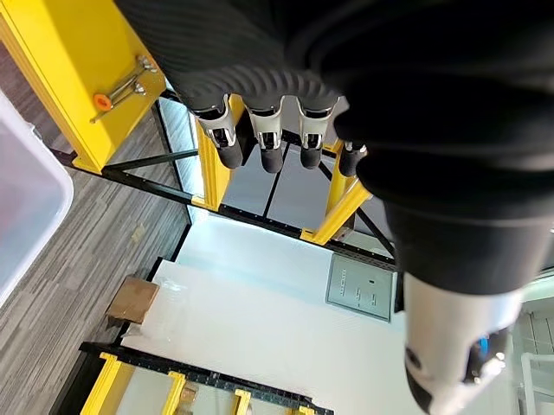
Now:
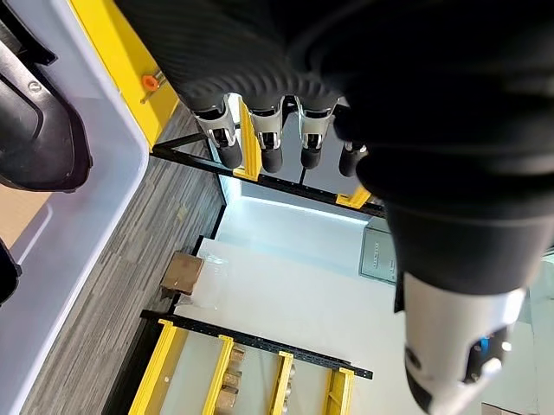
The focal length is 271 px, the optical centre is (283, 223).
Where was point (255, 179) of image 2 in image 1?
[216, 209]
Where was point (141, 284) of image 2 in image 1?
[82, 314]
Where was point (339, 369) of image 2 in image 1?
[299, 409]
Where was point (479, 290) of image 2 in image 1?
on the gripper
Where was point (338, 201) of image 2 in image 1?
[302, 237]
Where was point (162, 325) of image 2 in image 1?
[103, 360]
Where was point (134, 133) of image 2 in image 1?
[50, 171]
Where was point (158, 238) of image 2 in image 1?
[108, 261]
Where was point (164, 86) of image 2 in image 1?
[121, 106]
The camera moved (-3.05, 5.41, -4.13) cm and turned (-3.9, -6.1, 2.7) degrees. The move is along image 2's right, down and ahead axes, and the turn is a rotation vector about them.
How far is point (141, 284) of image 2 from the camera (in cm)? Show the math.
Same point in image 1: (82, 314)
Lens distortion: small
With the camera's turn undone = (82, 314) rotated by (3.9, 6.1, -2.7) degrees = (131, 296)
Shift in y = 296 − 284 = 12 px
Pixels from centre = 296 − 223 = 73 px
Depth = (focal length × move down − pixels from centre × move ahead) / shift = (271 × 5.41 − 73 × (-4.13)) / 12 = (1466.11 − (-301.49)) / 12 = 1767.6 / 12 = 147.3 cm
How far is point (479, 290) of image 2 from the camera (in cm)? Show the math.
Same point in image 1: it moves with the camera, so can't triangulate
Depth ≈ 5.5 cm
